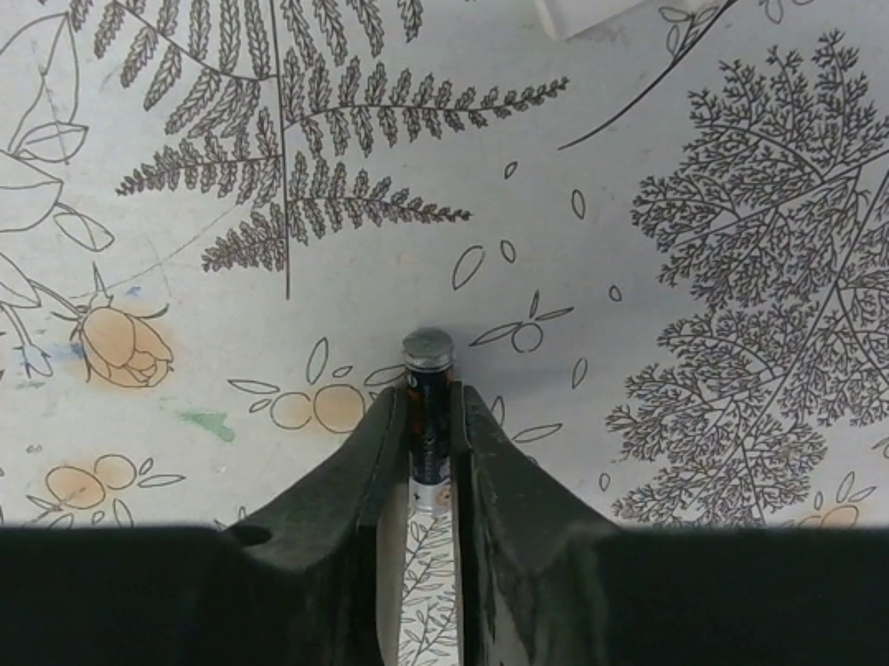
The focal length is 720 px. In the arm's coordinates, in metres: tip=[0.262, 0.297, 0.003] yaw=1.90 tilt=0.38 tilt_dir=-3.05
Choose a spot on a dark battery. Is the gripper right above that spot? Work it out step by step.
Dark battery: at (428, 347)
Going straight down, the gripper lands at: (428, 400)
Error right in the image: about 0.000 m
Error up in the image: about 0.014 m
Image right, in the arm's axes = (cos(yaw), sin(yaw)) = (cos(1.90), sin(1.90)) = (-0.323, 0.946)
Image up, in the arm's axes = (-sin(yaw), cos(yaw)) = (-0.946, -0.323)
Move = error right * image right + error up * image up = 0.000 * (-0.323, 0.946) + 0.014 * (-0.946, -0.323) = (-0.013, -0.005) m
New position = tip + move = (0.262, 0.297) + (-0.013, -0.005) = (0.249, 0.292) m
Length of the move = sqrt((-0.013)^2 + (-0.005)^2) = 0.014 m
Lined up (within 0.02 m)? 0.014 < 0.02, so yes
